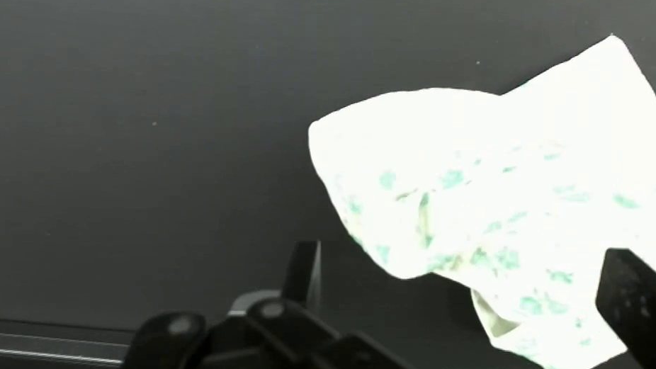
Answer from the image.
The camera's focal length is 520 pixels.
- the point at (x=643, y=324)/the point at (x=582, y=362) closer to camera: the point at (x=643, y=324)
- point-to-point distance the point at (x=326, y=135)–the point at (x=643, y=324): 18.2 centimetres
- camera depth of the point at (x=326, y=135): 27.8 centimetres
